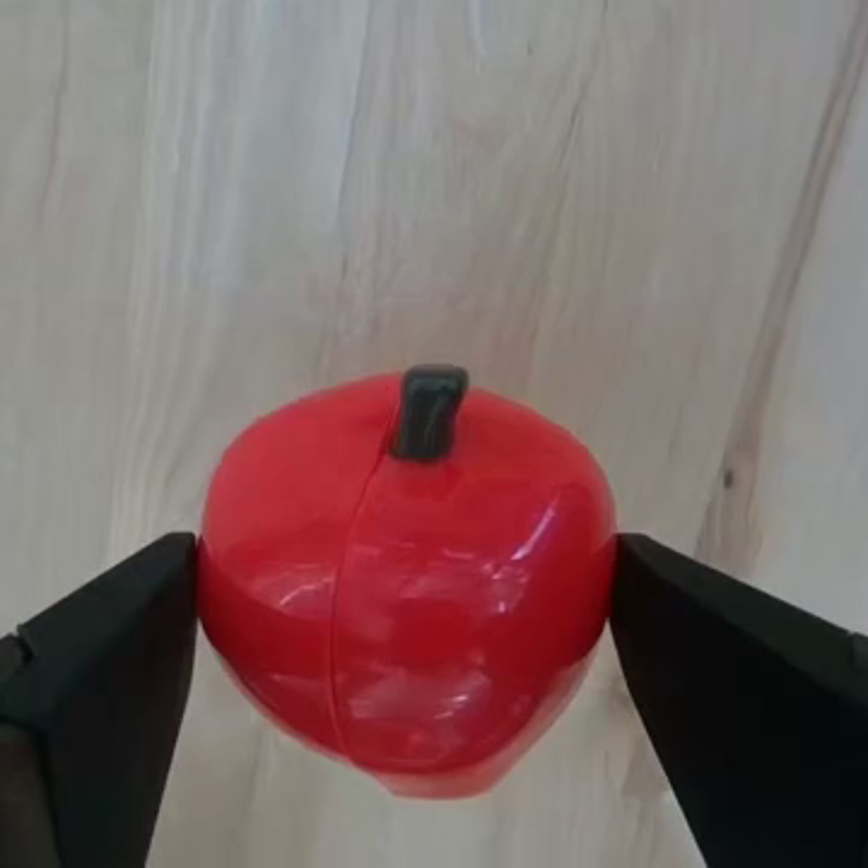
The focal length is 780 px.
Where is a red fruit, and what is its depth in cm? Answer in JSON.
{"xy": [406, 601], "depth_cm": 8.7}
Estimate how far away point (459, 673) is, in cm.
8.8
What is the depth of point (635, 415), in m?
0.17
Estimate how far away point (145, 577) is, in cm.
9.0
